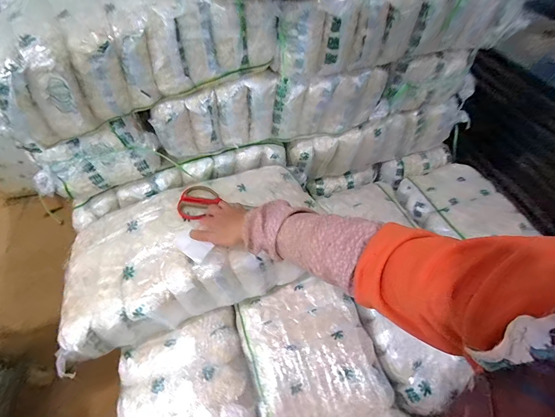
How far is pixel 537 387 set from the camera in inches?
7.71

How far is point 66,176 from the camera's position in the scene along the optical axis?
2.245ft

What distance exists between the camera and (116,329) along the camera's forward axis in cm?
57.3

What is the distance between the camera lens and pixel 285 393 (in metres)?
0.626

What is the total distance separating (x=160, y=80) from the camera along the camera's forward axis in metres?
0.607

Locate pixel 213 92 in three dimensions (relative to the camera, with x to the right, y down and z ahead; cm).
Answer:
(-14.6, -26.3, 67.0)

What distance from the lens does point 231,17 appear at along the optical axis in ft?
1.865

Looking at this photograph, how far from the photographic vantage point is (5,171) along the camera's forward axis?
1492 millimetres

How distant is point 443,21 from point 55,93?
2.635 ft

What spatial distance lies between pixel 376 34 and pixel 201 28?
372 millimetres

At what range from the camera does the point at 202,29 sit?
578 mm

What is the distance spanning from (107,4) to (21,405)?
4.395 ft

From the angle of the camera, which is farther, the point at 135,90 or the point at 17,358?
the point at 17,358

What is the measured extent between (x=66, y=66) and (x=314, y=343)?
728mm

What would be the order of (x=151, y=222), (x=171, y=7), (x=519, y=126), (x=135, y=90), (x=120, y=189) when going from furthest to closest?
1. (x=519, y=126)
2. (x=120, y=189)
3. (x=151, y=222)
4. (x=135, y=90)
5. (x=171, y=7)

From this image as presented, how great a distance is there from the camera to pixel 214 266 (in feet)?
1.919

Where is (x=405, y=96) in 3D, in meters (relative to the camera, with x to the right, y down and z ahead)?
(0.350, -0.306, 0.804)

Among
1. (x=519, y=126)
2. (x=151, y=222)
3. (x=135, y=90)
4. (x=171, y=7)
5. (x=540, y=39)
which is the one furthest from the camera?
(x=540, y=39)

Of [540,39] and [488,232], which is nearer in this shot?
[488,232]

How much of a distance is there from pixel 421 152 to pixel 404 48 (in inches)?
15.16

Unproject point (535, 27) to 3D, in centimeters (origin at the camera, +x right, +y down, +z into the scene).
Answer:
(99.1, -69.5, 113.0)

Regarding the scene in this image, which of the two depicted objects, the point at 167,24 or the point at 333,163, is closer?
the point at 167,24

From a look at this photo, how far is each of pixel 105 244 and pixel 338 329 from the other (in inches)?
21.96
